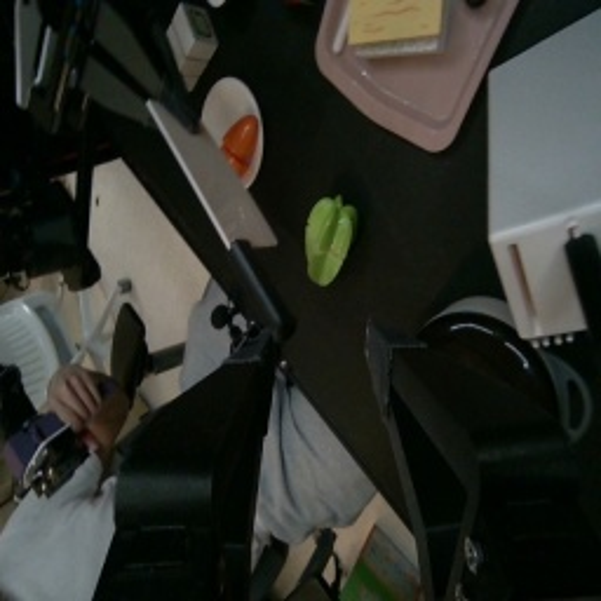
Compare the depth of point (275, 142) and point (496, 221). Which is farther?
Comparing point (496, 221) and point (275, 142), the more distant object is point (275, 142).

Given point (437, 581) and point (538, 517), return the one closer to the camera.
Measured from the camera, the closer of point (437, 581) and point (538, 517) is point (538, 517).

Compute the depth of point (327, 231) in camera coordinates. Roughly is fine.
From where the picture was taken, point (327, 231) is about 34cm away.

Of point (184, 414) and point (430, 52), which one is farther from the camera?
Out of point (430, 52) and point (184, 414), the one further from the camera is point (430, 52).

